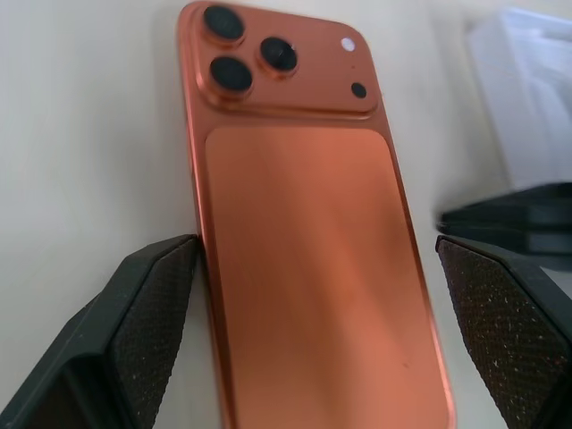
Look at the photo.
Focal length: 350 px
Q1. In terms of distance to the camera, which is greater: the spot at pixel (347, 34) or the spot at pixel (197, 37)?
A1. The spot at pixel (347, 34)

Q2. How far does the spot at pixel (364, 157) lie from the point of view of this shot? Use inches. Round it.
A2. About 5 inches

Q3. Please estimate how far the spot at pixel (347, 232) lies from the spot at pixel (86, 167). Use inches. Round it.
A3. About 3 inches

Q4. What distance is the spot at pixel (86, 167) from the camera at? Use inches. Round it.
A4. About 4 inches

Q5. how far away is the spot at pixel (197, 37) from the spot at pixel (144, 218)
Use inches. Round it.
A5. About 2 inches

